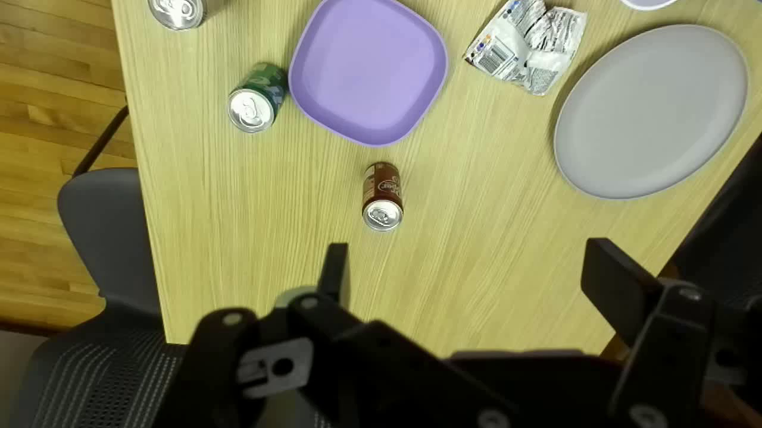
I'd like to know the width of the Dr Pepper can at column 383, row 190. (in centimeters) Digits only.
Answer:
5.3
Find the depth of the green can at column 262, row 96. (in centimeters) Digits only.
Answer:
49.6
I'd like the distance from the camera to the purple plate. (in centimeters) Digits only.
Answer:
57.5
For the log: distance between the green can at column 262, row 96 and the purple plate at column 369, row 68? (in centimeters) Digits only.
Answer:
15.4
